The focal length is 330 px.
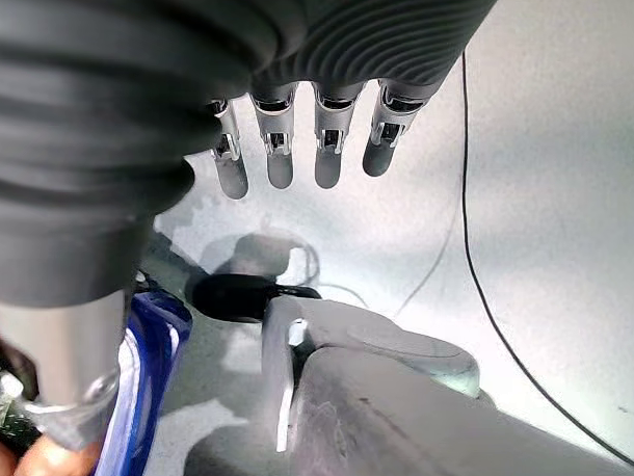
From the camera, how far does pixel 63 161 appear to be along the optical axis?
0.041 meters

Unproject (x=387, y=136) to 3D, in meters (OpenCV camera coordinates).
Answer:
(0.032, -0.047, 0.161)

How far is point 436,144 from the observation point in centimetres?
62.5

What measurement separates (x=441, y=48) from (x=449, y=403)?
0.101m

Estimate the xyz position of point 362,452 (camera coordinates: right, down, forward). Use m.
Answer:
(0.014, 0.066, 0.100)

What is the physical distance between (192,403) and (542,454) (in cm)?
55.7

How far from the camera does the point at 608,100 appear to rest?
2.197 feet

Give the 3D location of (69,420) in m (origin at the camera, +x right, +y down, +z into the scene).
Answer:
(-0.055, 0.041, 0.069)

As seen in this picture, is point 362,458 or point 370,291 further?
point 370,291

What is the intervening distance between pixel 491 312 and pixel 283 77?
637 millimetres

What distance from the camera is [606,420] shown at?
0.624m

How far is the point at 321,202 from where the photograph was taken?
1.947 feet

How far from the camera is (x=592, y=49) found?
0.673 metres

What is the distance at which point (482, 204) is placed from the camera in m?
0.623

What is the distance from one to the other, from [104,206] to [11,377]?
47 millimetres

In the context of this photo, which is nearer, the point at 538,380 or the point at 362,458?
the point at 362,458

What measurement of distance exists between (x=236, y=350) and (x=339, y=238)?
10.23 inches

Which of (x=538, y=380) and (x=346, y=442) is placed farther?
(x=538, y=380)

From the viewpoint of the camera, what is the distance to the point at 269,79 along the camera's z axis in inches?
3.55

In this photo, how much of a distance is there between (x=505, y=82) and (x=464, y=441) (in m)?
0.717

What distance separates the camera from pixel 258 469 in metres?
0.528
